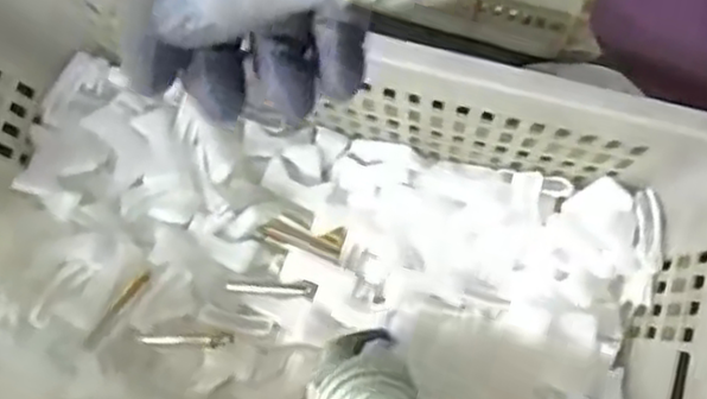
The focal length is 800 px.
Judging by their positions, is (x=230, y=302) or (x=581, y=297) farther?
(x=230, y=302)

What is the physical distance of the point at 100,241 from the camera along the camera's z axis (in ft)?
2.052

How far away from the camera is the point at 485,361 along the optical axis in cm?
60.5

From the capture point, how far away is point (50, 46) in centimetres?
61.6

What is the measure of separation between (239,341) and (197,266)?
70 mm

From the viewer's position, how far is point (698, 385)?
1.547 feet

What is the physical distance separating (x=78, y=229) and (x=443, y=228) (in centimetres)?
28.8

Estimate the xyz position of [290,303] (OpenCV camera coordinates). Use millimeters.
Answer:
(-51, 84, 654)

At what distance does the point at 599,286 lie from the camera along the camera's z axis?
1.979 ft

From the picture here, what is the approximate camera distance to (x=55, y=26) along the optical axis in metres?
0.596

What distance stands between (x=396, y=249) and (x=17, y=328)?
29.5 cm

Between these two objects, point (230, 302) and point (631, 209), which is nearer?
point (631, 209)

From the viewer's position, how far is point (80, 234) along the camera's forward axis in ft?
2.076

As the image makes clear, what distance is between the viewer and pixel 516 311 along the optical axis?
0.629 m

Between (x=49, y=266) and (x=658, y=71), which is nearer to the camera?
(x=658, y=71)

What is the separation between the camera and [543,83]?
46.3 cm

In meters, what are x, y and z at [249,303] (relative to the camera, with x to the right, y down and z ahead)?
(-0.085, 0.086, 0.666)

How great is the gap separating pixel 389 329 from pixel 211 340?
14.4 centimetres

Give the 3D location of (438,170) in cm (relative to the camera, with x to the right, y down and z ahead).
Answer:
(6.9, -2.4, 65.4)

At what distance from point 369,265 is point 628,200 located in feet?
0.693

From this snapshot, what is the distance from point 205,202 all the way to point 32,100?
0.505 ft
